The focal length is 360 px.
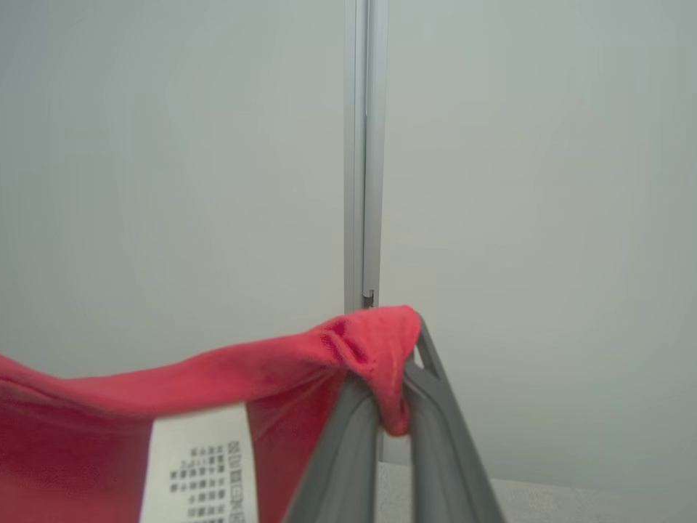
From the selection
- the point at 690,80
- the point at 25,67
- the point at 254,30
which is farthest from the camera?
the point at 25,67

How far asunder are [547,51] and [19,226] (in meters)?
1.13

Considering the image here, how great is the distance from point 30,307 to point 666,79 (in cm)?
135.1

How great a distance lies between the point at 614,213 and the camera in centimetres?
54.4

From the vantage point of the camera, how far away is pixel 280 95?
67.2 cm

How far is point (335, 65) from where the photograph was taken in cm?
63.7

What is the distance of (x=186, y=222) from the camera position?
2.499 feet

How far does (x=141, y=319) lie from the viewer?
0.82m

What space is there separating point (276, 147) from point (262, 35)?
185 millimetres

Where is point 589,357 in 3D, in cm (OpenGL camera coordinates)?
(42.5, -16.9, -58.2)

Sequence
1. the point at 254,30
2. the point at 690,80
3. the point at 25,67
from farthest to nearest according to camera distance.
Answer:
the point at 25,67, the point at 254,30, the point at 690,80

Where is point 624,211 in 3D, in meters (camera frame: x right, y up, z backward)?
(0.444, 0.083, -0.540)

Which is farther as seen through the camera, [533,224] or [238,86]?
[238,86]

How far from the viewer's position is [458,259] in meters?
0.62

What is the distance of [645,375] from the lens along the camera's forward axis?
0.56 meters

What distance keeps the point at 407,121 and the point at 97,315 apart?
0.79m

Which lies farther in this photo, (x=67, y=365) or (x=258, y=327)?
(x=67, y=365)

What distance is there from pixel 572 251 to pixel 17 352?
1.28 m

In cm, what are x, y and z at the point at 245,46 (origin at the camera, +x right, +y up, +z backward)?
(-18.0, 37.7, -67.5)

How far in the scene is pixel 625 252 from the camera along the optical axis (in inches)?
21.53

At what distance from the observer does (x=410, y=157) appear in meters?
0.62

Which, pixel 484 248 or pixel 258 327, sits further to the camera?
pixel 258 327

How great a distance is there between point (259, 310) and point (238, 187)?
0.24 meters
